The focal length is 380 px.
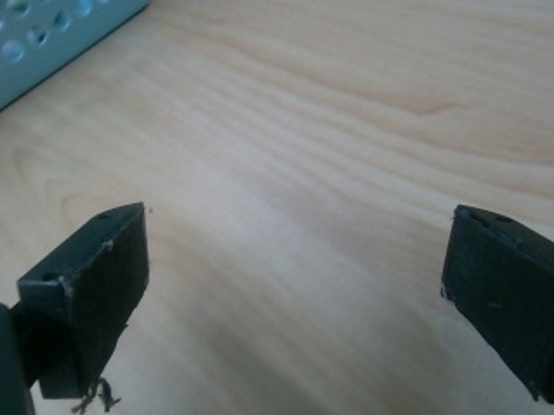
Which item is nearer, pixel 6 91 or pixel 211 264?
pixel 211 264

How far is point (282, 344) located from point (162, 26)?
7.71 inches

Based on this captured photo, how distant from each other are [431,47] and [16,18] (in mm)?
201

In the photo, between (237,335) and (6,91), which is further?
(6,91)

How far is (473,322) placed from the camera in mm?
88

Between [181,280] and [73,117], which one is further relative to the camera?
[73,117]

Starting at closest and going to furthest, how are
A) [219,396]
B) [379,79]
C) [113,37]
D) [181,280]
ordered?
[219,396] → [181,280] → [379,79] → [113,37]

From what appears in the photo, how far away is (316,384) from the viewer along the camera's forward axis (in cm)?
10.6

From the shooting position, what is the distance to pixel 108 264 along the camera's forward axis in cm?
7.3

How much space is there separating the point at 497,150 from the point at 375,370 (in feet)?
0.314

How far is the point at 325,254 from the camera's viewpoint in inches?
5.04

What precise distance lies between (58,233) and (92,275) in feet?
0.303

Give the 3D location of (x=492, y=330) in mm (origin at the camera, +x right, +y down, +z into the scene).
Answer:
(45, 26, 81)

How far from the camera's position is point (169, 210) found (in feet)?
0.473

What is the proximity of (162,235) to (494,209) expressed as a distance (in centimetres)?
11.7

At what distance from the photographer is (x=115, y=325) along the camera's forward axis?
0.250 ft

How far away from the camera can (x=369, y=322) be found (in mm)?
114

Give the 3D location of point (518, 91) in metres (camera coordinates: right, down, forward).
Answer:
(0.101, -0.049, 0.162)

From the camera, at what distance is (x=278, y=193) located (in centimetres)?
14.4

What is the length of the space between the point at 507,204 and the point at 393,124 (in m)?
0.052

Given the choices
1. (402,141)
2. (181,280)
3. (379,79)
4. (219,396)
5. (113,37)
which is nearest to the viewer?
(219,396)

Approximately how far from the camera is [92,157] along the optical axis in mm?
165

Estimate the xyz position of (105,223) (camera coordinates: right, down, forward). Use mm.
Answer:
(-38, 3, 82)
